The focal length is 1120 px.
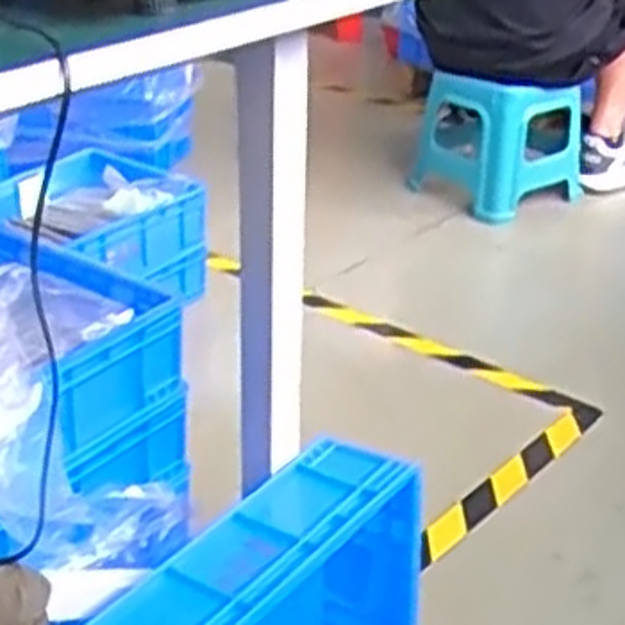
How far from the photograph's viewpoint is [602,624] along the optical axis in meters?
1.312

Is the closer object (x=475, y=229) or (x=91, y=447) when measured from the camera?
(x=91, y=447)

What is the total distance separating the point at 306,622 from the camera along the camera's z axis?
3.933ft

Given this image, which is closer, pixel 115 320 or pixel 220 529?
pixel 220 529

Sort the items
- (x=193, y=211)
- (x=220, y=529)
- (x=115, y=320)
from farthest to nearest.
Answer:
(x=193, y=211) → (x=115, y=320) → (x=220, y=529)

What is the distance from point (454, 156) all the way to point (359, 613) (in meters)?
1.462

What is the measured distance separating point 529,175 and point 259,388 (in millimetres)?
1342

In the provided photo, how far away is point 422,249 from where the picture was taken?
219.1 centimetres

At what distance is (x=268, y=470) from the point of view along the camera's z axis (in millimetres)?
1054

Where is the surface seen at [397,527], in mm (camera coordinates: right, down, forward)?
(81, 208, 1090)

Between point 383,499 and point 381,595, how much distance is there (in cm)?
16.9

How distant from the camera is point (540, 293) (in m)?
2.253

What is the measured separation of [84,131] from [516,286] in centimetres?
90.0

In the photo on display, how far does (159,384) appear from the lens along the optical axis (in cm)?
109.7

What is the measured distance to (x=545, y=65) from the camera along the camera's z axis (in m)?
2.125

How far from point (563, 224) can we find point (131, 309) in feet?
4.528

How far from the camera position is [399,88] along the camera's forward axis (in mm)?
2832

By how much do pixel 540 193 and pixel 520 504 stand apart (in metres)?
0.943

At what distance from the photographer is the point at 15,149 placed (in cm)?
191.1

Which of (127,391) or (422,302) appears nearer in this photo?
(127,391)

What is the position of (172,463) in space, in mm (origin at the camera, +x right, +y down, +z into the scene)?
(-145, 156, 1152)

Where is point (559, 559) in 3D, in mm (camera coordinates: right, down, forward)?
(307, 307, 1418)

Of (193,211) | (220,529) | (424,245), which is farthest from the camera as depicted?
(424,245)
